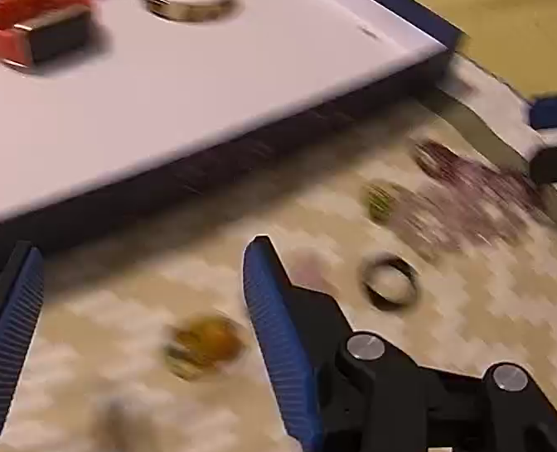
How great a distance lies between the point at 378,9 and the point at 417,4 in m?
0.031

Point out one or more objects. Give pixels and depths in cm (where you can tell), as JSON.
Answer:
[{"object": "dark blue tray", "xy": [138, 186], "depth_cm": 16.7}, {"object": "black ring", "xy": [390, 281]}, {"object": "small amber ring", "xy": [204, 343]}, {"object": "orange watch", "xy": [30, 27], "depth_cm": 21.3}]

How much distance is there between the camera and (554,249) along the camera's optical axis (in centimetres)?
21.3

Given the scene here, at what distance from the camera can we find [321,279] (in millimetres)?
186

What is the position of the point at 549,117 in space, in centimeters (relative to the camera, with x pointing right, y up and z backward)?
(14.2, 4.6, -23.2)

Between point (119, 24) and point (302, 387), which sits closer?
point (302, 387)

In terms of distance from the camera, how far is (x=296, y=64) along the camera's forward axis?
26.5cm

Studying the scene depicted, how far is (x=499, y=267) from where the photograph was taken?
20.2 cm

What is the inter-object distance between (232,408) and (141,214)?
77 millimetres

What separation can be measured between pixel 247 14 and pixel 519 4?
253 millimetres

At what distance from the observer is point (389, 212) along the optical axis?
0.211 m

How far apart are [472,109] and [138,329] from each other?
0.210m

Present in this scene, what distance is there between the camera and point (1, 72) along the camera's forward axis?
0.735 ft

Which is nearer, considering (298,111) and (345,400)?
(345,400)

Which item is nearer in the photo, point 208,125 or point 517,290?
point 517,290

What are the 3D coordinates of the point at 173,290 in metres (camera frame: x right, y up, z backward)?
(-0.035, -0.023, -0.172)

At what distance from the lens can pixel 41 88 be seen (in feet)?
0.726

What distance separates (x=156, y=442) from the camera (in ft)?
0.454
